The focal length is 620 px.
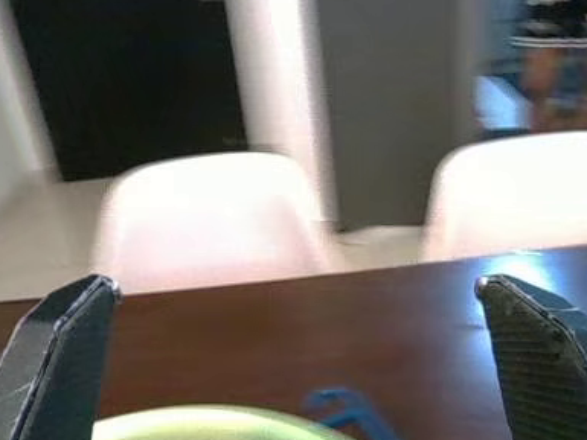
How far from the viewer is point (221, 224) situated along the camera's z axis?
86.6cm

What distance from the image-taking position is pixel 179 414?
338mm

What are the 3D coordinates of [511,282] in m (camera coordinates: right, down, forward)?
(0.036, 0.010, 0.105)

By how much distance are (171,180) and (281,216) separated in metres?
0.17

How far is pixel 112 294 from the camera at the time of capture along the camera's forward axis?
0.10 meters

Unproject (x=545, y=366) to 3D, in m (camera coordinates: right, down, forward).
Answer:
(0.036, 0.021, 0.091)

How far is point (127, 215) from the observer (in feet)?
2.86

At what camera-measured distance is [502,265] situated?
0.68 m

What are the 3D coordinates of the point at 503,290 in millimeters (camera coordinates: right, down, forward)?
(35, 12, 106)

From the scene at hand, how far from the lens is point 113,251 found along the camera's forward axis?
2.838ft

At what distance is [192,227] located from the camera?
0.88 m

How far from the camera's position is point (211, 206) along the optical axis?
86.9 cm

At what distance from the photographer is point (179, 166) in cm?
88.6

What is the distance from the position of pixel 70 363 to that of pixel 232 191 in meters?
0.79
